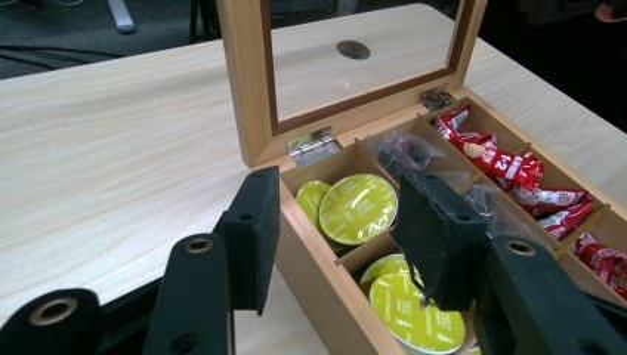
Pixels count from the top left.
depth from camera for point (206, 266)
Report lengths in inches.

2.5 in.

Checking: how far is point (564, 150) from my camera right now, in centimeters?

39.2 cm.

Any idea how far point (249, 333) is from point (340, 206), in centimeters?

10.5 cm.

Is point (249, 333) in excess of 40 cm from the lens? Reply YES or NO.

NO.

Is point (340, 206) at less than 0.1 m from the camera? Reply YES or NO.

NO.

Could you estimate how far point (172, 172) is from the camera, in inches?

11.1 in.

